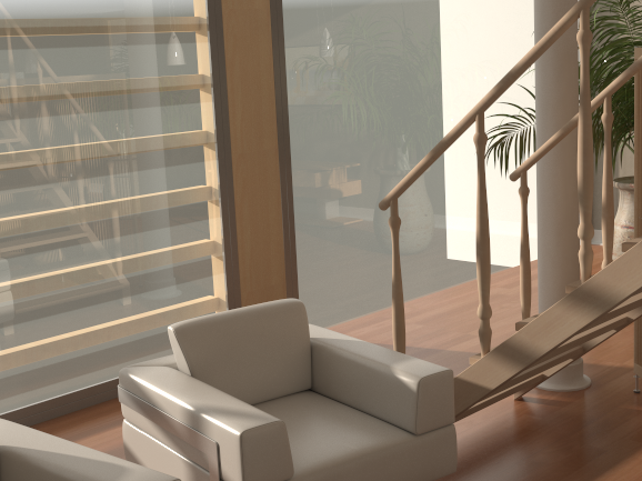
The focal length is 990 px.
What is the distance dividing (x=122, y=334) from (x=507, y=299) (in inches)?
110

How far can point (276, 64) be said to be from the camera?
5674mm

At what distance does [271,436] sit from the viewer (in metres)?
3.04

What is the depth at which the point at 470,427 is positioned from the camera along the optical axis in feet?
14.7

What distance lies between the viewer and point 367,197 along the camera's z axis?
6.37 metres

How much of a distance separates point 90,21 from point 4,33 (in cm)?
46

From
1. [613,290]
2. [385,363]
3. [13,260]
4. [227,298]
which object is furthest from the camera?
[227,298]

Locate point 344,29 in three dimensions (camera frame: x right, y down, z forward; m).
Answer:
(0.15, -1.31, 6.08)

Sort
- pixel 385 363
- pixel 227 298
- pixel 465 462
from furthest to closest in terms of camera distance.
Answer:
pixel 227 298 > pixel 465 462 > pixel 385 363

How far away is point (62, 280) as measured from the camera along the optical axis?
15.7 ft

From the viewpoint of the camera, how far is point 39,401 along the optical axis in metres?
4.77

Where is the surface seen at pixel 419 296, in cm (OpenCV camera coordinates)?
(68, 38, 686)

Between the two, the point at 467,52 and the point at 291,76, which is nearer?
the point at 291,76

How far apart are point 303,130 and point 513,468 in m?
2.62

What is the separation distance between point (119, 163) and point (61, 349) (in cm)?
97

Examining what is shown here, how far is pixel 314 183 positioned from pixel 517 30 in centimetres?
240

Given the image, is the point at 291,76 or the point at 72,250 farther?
the point at 291,76

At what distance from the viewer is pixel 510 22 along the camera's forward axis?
734 centimetres

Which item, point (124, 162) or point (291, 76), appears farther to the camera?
point (291, 76)

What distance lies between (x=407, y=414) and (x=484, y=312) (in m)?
0.51

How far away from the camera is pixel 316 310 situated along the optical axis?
613cm

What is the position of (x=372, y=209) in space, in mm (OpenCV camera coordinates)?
(335, -203, 6422)

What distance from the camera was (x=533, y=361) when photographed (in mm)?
3540
